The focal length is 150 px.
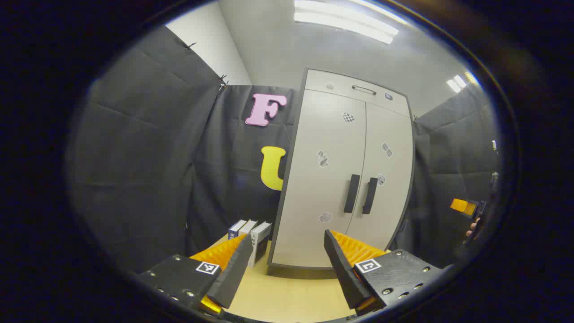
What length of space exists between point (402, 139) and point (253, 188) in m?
0.97

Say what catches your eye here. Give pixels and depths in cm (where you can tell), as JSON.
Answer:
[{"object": "wooden table", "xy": [287, 296]}, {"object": "pale grey double-door shoe cabinet", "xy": [341, 171], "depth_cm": 48.5}]

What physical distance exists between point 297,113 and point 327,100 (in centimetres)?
14.3

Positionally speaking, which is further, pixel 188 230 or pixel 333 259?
pixel 188 230

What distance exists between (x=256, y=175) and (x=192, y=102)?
2.712ft

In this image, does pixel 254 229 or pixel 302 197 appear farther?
pixel 254 229

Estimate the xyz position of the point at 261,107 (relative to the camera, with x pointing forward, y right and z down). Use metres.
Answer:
(1.096, -0.212, -0.541)

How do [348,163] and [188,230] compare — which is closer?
[348,163]

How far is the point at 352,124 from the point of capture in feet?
1.62

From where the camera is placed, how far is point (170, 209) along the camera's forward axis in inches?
26.69

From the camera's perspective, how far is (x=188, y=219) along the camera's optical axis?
876 mm

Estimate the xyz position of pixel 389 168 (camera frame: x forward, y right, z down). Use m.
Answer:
(0.477, 0.415, 0.016)

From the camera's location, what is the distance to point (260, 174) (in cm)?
101.2

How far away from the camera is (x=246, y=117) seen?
107.8cm

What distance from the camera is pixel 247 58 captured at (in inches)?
60.26

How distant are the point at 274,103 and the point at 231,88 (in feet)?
1.58

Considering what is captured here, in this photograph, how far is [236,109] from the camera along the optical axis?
1.08 metres

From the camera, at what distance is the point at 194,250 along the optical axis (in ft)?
2.63
